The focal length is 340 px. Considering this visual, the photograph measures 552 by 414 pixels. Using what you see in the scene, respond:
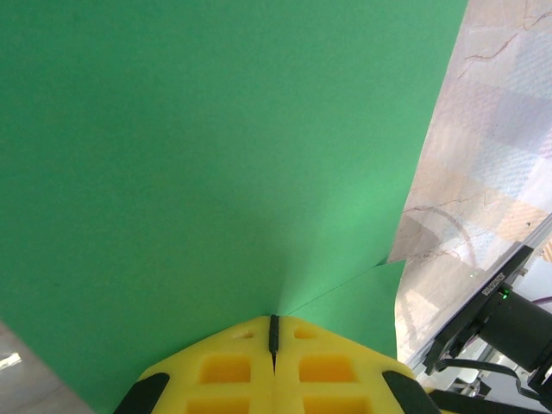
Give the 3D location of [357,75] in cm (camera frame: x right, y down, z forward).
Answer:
(1.7, -2.6, 6.7)

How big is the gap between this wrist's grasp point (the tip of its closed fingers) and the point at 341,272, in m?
0.03

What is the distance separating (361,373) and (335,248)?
39 mm

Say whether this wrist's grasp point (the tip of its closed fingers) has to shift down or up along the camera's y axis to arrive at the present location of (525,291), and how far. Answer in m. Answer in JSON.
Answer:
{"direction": "down", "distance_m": 0.123}

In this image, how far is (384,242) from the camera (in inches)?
4.58

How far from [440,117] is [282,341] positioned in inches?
3.07

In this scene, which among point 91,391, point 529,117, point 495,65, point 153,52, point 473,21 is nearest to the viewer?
point 153,52

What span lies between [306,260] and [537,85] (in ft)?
0.44

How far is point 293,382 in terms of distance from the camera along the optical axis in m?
0.06

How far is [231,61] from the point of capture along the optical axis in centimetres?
4.9

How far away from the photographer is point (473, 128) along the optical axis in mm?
120

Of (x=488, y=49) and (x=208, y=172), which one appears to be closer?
(x=208, y=172)

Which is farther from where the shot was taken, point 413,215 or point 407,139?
point 413,215

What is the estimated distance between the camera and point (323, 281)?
102 mm

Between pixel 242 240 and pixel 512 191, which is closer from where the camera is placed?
pixel 242 240

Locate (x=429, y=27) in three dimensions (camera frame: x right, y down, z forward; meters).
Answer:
(0.035, -0.040, 0.074)

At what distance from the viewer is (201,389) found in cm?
5.9

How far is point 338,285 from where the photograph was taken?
0.360ft

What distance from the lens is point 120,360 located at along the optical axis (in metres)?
0.06

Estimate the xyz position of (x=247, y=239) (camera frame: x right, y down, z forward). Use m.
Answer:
(-0.005, 0.006, 0.070)

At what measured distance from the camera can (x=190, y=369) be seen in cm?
6.5

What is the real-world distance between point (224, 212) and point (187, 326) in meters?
0.03

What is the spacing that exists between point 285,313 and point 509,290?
366 millimetres

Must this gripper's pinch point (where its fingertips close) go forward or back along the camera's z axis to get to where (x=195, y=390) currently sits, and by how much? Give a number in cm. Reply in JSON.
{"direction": "back", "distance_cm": 3.4}

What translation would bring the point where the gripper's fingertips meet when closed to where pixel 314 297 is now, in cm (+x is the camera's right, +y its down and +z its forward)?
(1.2, -0.8, 1.0)

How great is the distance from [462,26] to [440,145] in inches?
1.44

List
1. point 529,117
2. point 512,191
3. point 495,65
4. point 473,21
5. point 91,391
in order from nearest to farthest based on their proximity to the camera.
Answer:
point 91,391
point 473,21
point 495,65
point 529,117
point 512,191
